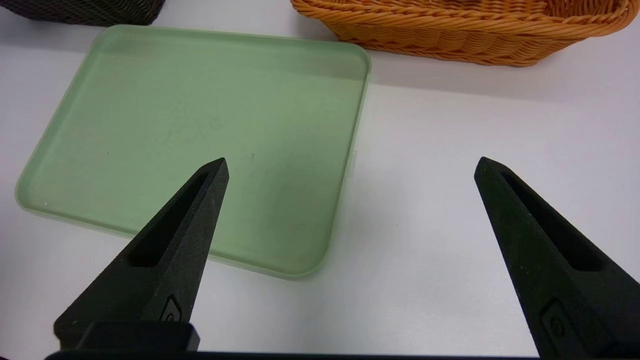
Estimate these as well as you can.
sensor-to-pixel (604, 207) distance (m)	0.29
pixel (257, 211) ↔ pixel (604, 207) distance (m)	0.32
camera range gap pixel (155, 163) over pixel (537, 120) (m)	0.05
distance from camera to pixel (442, 217) (m)	0.31
pixel (394, 129) depth (from camera) (m)	0.34
